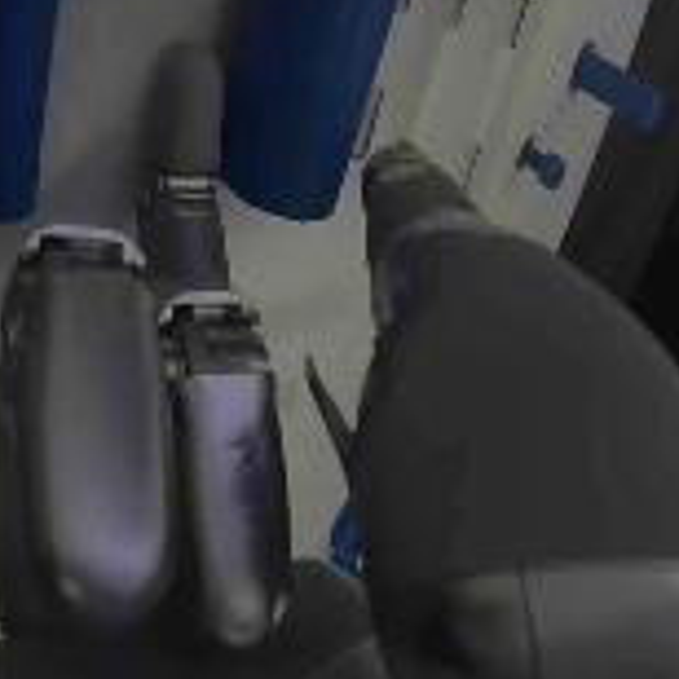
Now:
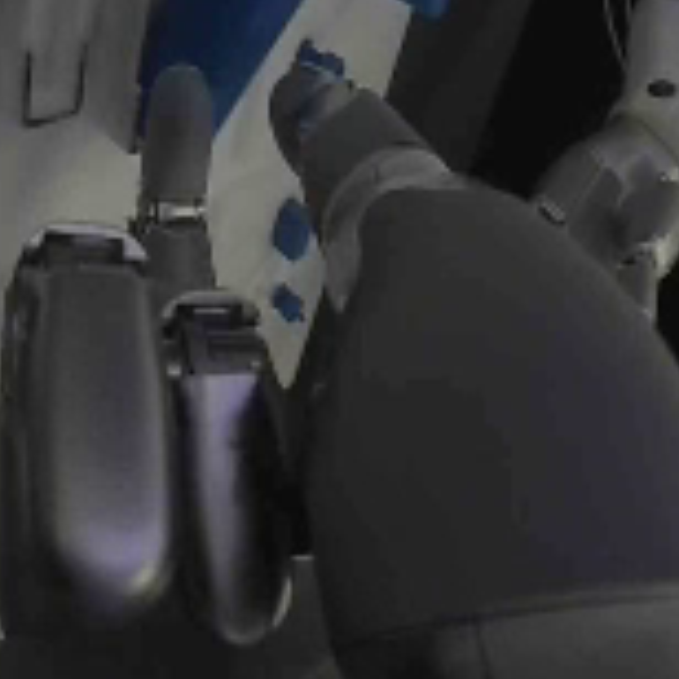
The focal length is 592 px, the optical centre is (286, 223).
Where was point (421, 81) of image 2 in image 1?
[603, 206]
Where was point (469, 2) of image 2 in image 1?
[649, 132]
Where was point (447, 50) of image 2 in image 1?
[627, 179]
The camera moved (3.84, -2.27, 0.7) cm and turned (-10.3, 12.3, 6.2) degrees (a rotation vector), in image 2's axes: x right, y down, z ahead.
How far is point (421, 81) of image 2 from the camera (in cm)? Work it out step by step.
In image 1: (603, 206)
Lens distortion: too large to triangulate
Estimated depth ≈ 42.4 cm
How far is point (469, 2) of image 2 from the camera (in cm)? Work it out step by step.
In image 1: (649, 132)
Lens distortion: too large to triangulate
Estimated depth ≈ 44.6 cm
